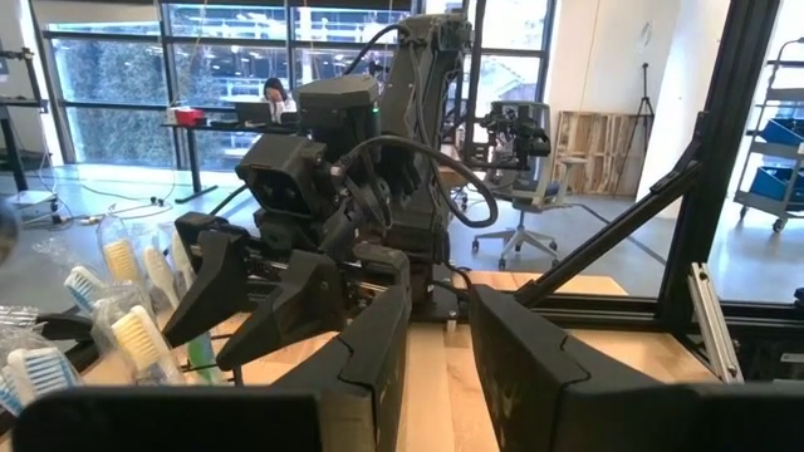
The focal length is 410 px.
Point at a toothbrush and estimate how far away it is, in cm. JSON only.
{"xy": [84, 284], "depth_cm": 25.3}
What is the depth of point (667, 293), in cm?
54.7
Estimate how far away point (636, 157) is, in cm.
417.5
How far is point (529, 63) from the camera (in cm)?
401.3
